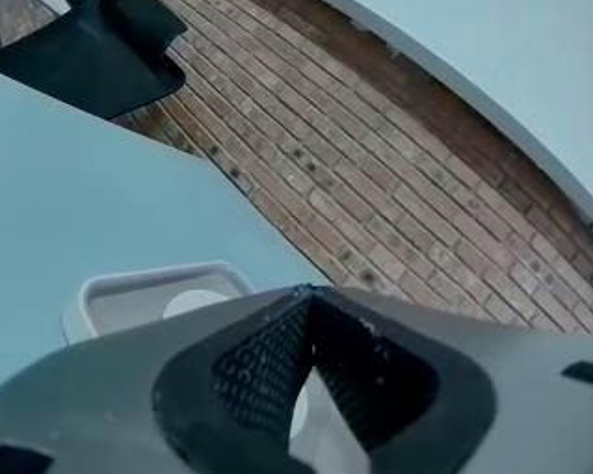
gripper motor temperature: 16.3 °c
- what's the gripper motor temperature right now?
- 16.3 °c
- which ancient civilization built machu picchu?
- the inca
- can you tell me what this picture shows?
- a wrist camera view looking past a gripper at a pale tabletop with a white tray-like container on it, with a brick-patterned floor below.
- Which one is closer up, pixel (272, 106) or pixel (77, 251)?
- pixel (77, 251)
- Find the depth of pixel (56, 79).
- ~59.1 centimetres
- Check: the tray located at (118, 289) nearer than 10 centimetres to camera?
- no
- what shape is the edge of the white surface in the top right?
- a smooth curve
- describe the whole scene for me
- the gripper fills the bottom of the view, with its dark textured fingers over a white container on a light bluish surface. beyond that there's a reddish-brown brick-patterned floor running diagonally across the view. a dark chair-like object sits in the top left, and another pale surface with a rounded edge is in the top right.
